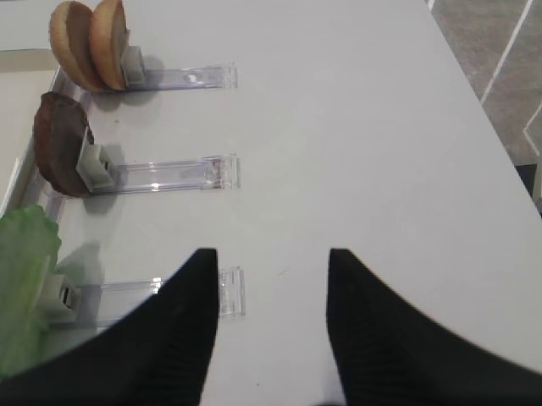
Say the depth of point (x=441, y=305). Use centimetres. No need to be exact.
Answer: 33 cm
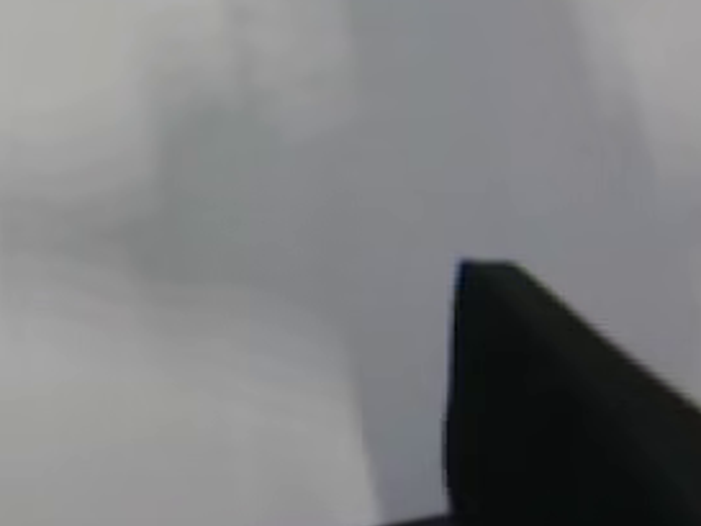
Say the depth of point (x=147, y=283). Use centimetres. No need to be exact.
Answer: 26 cm
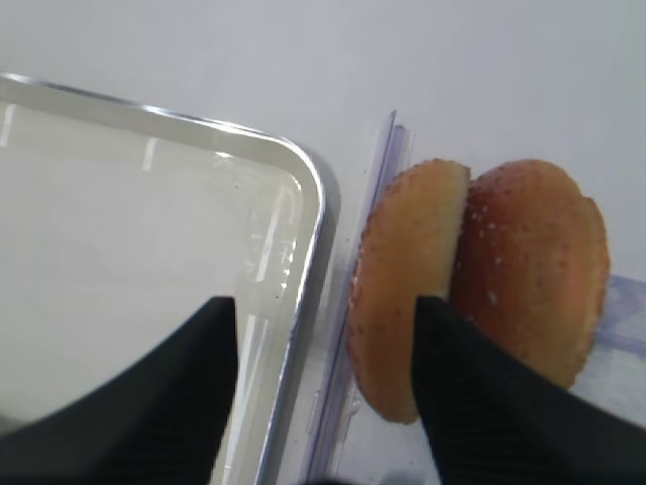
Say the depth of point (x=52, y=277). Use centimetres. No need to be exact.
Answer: 24 cm
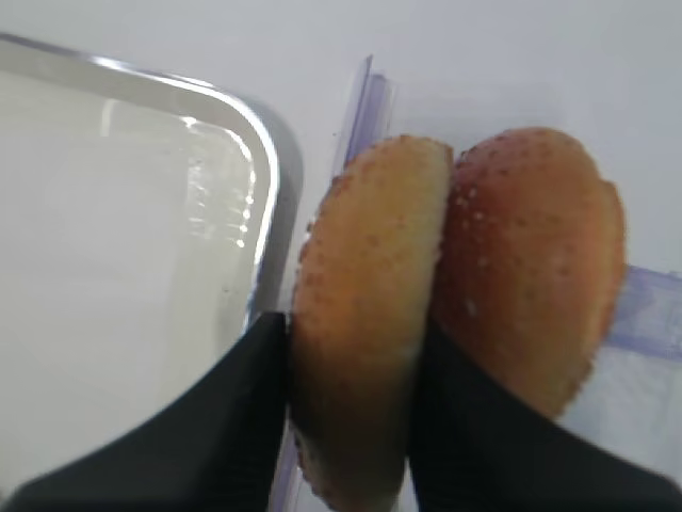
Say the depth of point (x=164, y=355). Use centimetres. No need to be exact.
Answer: 21 cm
